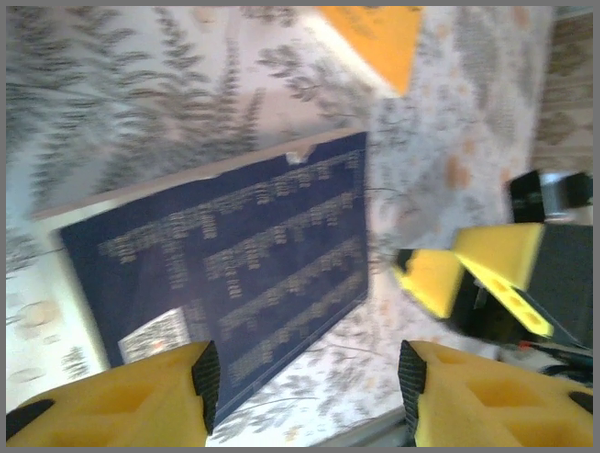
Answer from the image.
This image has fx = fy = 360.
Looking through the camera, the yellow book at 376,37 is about 9.3 in away.
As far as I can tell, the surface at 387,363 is 13.2 in from the camera.
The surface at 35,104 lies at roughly 4.8 in from the camera.
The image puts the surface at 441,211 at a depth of 15.3 in.
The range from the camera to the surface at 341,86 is 9.5 in.
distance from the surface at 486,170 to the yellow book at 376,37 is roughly 12.7 in
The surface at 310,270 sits 8.6 in from the camera.
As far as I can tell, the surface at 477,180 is 18.2 in from the camera.
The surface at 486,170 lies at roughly 19.0 in from the camera.
